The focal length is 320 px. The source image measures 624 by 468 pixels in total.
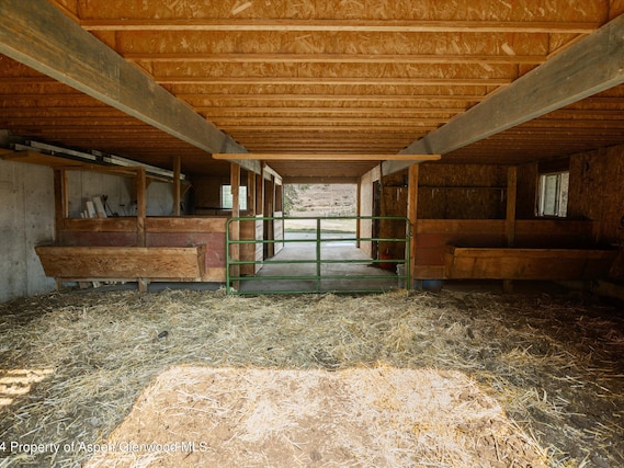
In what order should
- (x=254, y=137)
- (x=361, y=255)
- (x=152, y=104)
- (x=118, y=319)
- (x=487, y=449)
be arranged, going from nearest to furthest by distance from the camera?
(x=487, y=449), (x=152, y=104), (x=118, y=319), (x=254, y=137), (x=361, y=255)

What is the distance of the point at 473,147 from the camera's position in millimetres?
5395

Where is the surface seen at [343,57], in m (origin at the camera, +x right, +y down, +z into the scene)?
(0.21, -1.16, 2.13)

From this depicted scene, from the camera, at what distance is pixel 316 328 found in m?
3.64

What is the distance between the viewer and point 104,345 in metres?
3.21

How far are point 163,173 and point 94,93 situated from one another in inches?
267

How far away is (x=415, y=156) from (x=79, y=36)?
4.10 meters

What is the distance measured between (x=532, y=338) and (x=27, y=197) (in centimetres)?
701

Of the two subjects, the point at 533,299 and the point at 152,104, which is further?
the point at 533,299

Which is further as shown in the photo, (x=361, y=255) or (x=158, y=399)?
(x=361, y=255)

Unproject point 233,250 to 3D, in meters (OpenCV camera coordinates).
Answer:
(-1.33, 0.28, 5.49)

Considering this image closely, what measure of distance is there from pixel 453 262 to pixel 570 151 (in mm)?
3334

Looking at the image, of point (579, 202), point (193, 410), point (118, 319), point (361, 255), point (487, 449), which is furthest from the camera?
point (361, 255)

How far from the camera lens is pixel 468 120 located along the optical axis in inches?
132

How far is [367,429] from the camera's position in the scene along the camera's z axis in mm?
2014

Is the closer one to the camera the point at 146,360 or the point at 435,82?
the point at 435,82

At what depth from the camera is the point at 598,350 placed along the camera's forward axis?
3.12 metres

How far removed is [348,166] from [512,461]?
259 inches

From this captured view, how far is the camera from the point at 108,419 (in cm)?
212

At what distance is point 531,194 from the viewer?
7285 mm

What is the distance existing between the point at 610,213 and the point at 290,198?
21.4 m

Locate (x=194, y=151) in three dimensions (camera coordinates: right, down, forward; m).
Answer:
(-2.28, -1.60, 6.35)

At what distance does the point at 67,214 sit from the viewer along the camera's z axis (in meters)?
5.43
